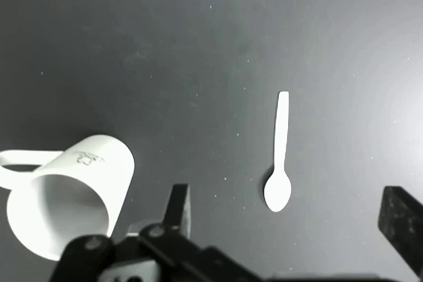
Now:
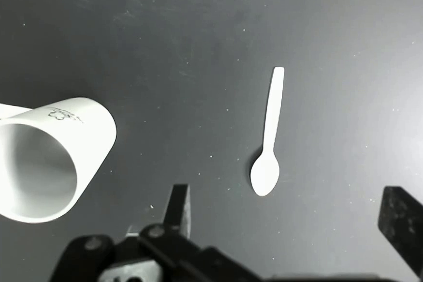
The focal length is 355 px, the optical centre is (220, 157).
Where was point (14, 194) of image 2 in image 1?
[50, 236]
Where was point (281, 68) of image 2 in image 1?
[286, 93]
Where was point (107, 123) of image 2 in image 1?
[125, 158]
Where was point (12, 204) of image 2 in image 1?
[49, 246]
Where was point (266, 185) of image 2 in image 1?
[279, 202]
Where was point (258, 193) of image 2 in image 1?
[272, 210]
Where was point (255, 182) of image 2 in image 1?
[269, 199]
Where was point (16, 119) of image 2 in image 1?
[48, 170]
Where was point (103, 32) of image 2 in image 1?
[116, 73]
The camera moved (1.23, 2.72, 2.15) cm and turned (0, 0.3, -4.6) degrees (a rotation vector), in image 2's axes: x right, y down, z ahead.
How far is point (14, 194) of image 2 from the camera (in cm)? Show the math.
Match in image 1: (50, 236)
Lens distortion: small
Without the rotation = (50, 236) rotated by (0, -0.3, 4.6) degrees = (42, 222)
Parallax in x = 42 - 14 = 28 px
Pixels from centre = 42 - 220 = -178 px
Depth = (focal length · move right - pixels from centre · move ahead) / parallax = (355 · 1.23 - (-178) · 2.15) / 28 = (436.65 - (-382.7)) / 28 = 819.35 / 28 = 29.3 cm
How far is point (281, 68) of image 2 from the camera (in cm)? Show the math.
Match in image 1: (286, 93)
Lens distortion: small
Without the rotation = (286, 93) rotated by (0, -0.3, 4.6) degrees = (289, 98)
Parallax in y = 98 - 68 = 30 px
Pixels from centre = 98 - 157 = -59 px
Depth = (focal length · move down - pixels from centre · move ahead) / parallax = (355 · 2.72 - (-59) · 2.15) / 30 = (965.6 - (-126.85)) / 30 = 1092.45 / 30 = 36.4 cm
